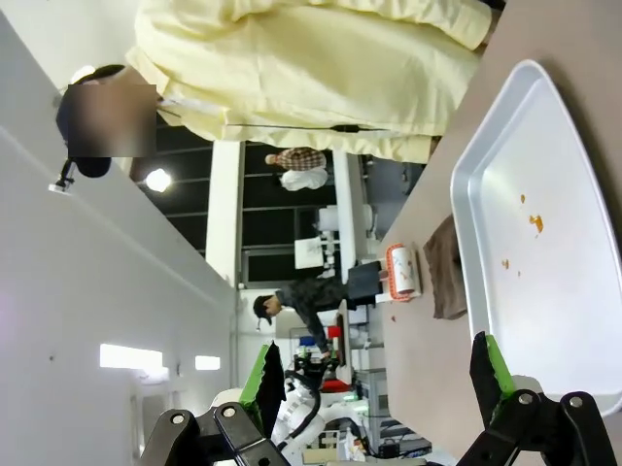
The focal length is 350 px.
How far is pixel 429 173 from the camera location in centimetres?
69.1

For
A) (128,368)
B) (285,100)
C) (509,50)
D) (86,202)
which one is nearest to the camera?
(509,50)

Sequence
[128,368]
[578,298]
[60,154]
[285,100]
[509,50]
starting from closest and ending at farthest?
1. [578,298]
2. [509,50]
3. [285,100]
4. [60,154]
5. [128,368]

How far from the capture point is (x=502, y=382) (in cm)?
8.8

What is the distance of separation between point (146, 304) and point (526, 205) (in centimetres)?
320.2

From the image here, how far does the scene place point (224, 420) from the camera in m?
0.085

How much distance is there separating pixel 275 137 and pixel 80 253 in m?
1.940

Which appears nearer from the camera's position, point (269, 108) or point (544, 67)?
point (544, 67)

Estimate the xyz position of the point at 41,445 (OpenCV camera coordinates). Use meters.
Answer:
(-1.454, 1.108, 1.316)

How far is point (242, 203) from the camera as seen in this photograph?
654.0cm

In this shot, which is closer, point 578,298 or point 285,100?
point 578,298

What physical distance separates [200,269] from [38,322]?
312.9 centimetres

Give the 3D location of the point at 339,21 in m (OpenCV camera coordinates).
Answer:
(0.060, -0.394, 0.544)

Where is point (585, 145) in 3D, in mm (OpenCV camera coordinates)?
(255, -90, 243)

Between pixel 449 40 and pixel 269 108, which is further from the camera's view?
pixel 269 108

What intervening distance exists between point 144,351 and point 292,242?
3.974m

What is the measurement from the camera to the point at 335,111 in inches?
26.08

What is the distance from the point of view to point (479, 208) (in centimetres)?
48.3

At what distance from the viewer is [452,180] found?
520 mm

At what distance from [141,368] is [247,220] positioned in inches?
162.24

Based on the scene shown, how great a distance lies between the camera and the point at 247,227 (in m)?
6.512

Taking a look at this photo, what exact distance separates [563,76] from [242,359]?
591.3 centimetres

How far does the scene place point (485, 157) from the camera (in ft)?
1.461
